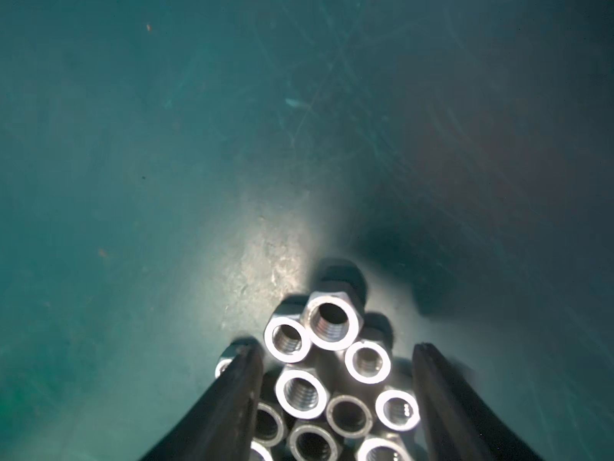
> the depth at the surface at column 322, row 410?
Close to 117 mm.
> How far is the surface at column 532, row 360 from where the picture was taken?
I'd estimate 97 mm.
> Give the depth of the surface at column 111, row 138 relative to the camera.
Looks like 133 mm.
> How far is it from the surface at column 124, row 57 over to the surface at column 111, row 138?
Roughly 35 mm in a straight line.
> How far away from the viewer does the surface at column 245, row 69 sit?
It's about 109 mm away.
> In the actual world, the surface at column 532, row 360 is how far from the surface at column 119, row 54?
The distance is about 217 mm.
> Is the surface at column 119, row 54 more distant from the camera than 200 mm?
no
> what depth is the surface at column 124, row 57 at
123 mm or so.
